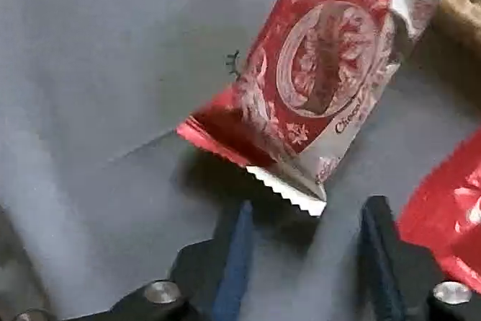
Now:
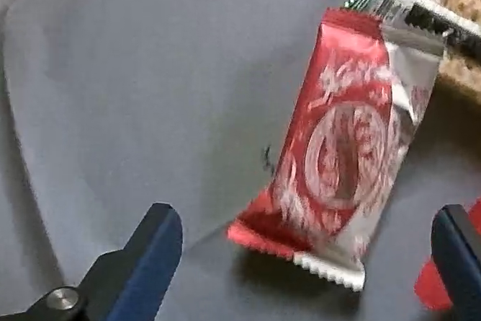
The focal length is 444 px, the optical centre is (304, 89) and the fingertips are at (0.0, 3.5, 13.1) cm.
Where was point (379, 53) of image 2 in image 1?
out of view
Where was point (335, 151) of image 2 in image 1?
[315, 52]
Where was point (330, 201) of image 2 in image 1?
[299, 109]
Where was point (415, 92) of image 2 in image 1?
[417, 5]
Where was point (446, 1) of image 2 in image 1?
out of view
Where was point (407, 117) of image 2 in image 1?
[403, 30]
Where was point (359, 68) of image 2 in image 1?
out of view
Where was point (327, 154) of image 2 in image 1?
[305, 55]
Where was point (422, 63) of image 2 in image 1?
out of view
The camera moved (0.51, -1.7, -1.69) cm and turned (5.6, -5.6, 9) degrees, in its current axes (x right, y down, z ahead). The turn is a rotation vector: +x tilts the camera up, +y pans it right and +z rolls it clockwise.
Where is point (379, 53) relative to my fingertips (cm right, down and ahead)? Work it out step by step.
Same point in image 1: out of view, so can't triangulate
Depth ~ 14.4 cm
Right of the camera = (x - centre x) * depth / focal length = (379 - 304) * 14.4 / 444 = 2.4 cm
Down from the camera = (y - centre y) * depth / focal length = (53 - 89) * 14.4 / 444 = -1.2 cm
Offset = (right, down, depth) - fingertips = (2.4, -1.2, 14.4) - (0.0, 3.5, 13.1) = (2.4, -4.7, 1.3) cm
Between the fingers? no
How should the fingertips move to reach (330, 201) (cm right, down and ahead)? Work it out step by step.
Same point in image 1: (299, 109)
Lens distortion: small
Without the rotation = (299, 109) rotated by (-5.6, 5.6, -9) degrees = (349, 150)
Shift in y = 150 - 201 = -51 px
Pixels from centre = 150 - 89 = 61 px
Depth = (focal length * move down - pixels from centre * move ahead) / shift = (444 * (-1.7) - 61 * (-1.69)) / (-51) = (-754.8 - (-103.09)) / (-51) = -651.71 / (-51) = 12.8 cm
Right of the camera = (x - centre x) * depth / focal length = (330 - 304) * 12.8 / 444 = 0.7 cm
Down from the camera = (y - centre y) * depth / focal length = (201 - 89) * 12.8 / 444 = 3.2 cm
Offset = (right, down, depth) - fingertips = (0.7, 3.2, 12.8) - (0.0, 3.5, 13.1) = (0.7, -0.3, -0.3) cm
Between the fingers? yes
